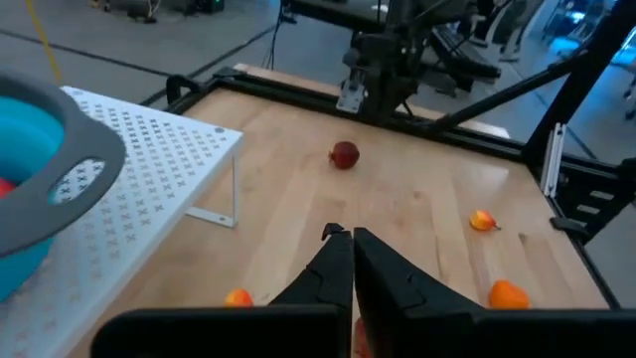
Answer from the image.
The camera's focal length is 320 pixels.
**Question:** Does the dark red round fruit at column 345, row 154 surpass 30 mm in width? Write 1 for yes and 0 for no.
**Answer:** 1

